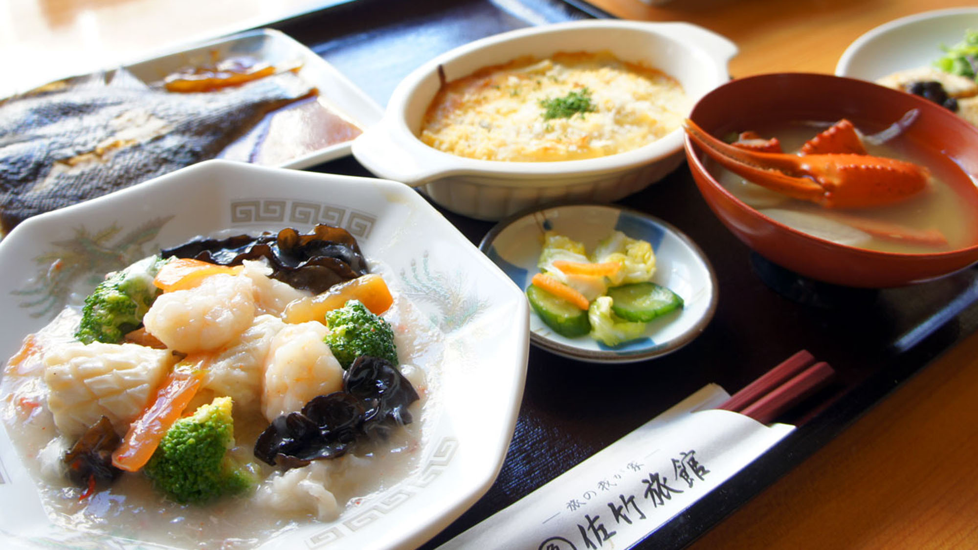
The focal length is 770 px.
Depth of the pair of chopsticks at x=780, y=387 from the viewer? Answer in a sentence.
Measured from the camera, the pair of chopsticks at x=780, y=387 is 0.313 meters away.

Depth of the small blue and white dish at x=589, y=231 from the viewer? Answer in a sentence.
Measured from the camera, the small blue and white dish at x=589, y=231 is 0.389 meters away.

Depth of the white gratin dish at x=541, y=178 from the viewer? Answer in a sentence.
Measured from the camera, the white gratin dish at x=541, y=178 is 0.372 meters away.

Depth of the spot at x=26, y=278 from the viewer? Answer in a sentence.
Measured from the camera, the spot at x=26, y=278 is 0.311 meters away.

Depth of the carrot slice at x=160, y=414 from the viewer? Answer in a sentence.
Measured from the camera, the carrot slice at x=160, y=414 is 0.266 meters away.

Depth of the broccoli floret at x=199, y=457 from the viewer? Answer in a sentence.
Measured from the camera, the broccoli floret at x=199, y=457 is 0.253 meters away.

